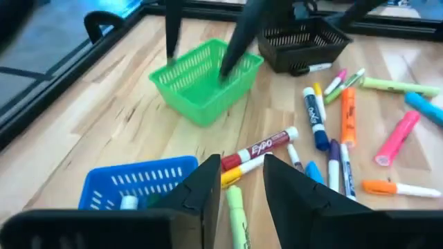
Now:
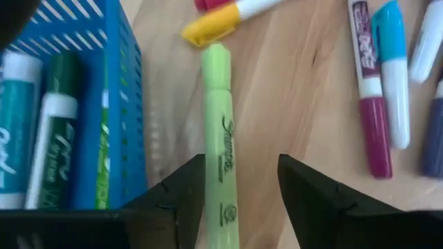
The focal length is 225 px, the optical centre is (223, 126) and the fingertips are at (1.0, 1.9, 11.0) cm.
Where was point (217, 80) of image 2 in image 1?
[236, 204]
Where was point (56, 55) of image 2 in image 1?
[146, 195]
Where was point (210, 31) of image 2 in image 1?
[228, 179]
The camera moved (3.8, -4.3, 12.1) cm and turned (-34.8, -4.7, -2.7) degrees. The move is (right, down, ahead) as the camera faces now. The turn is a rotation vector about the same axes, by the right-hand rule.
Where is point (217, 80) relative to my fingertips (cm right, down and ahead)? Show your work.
In image 1: (236, 204)
Lens distortion: small
Without the rotation = (236, 204) rotated by (34.8, 4.7, 2.7) degrees = (254, 64)
Disparity in x = 254 - 217 = 37 px
Pixels from centre = 254 - 223 = 31 px
Depth = (focal length * move right - pixels from centre * move ahead) / disparity = (225 * 3.8 - 31 * 12.1) / 37 = (855 - 375.1) / 37 = 479.9 / 37 = 13.0 cm
Right of the camera = (x - centre x) * depth / focal length = (217 - 223) * 13.0 / 225 = -0.3 cm
Down from the camera = (y - centre y) * depth / focal length = (80 - 126) * 13.0 / 225 = -2.7 cm
Offset = (right, down, depth) - fingertips = (-0.3, -2.7, 13.0) - (1.0, 1.9, 11.0) = (-1.3, -4.6, 2.0) cm
Between the fingers? no
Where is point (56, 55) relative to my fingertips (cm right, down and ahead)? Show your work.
In image 1: (146, 195)
Lens distortion: small
Without the rotation = (146, 195) rotated by (34.8, 4.7, 2.7) degrees = (166, 51)
Disparity in x = 166 - 56 = 110 px
Pixels from centre = 166 - 223 = -57 px
Depth = (focal length * move right - pixels from centre * move ahead) / disparity = (225 * 3.8 - (-57) * 12.1) / 110 = (855 - (-689.7)) / 110 = 1544.7 / 110 = 14.0 cm
Right of the camera = (x - centre x) * depth / focal length = (56 - 223) * 14.0 / 225 = -10.4 cm
Down from the camera = (y - centre y) * depth / focal length = (55 - 126) * 14.0 / 225 = -4.4 cm
Offset = (right, down, depth) - fingertips = (-10.4, -4.4, 14.0) - (1.0, 1.9, 11.0) = (-11.4, -6.3, 3.0) cm
Between the fingers? no
